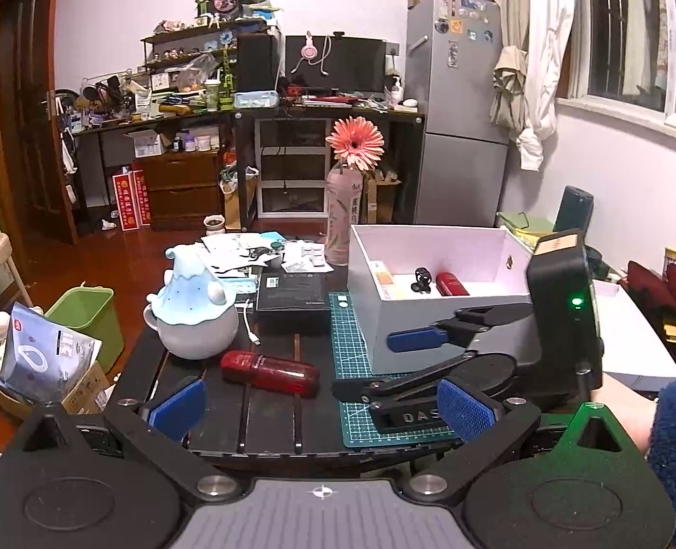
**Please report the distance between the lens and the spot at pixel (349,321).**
20.4 in.

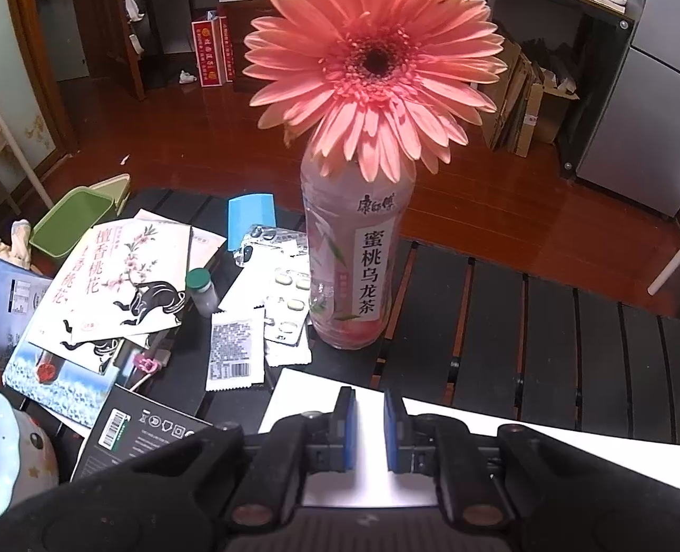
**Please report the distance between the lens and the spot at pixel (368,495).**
4.6 in.

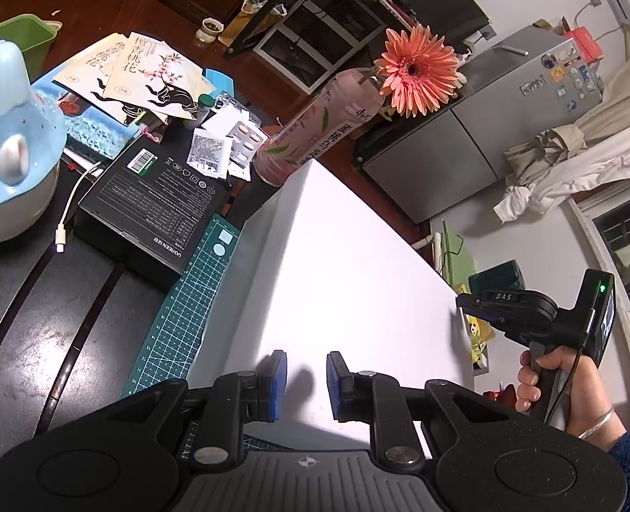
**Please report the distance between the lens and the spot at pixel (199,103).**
12.8 in.

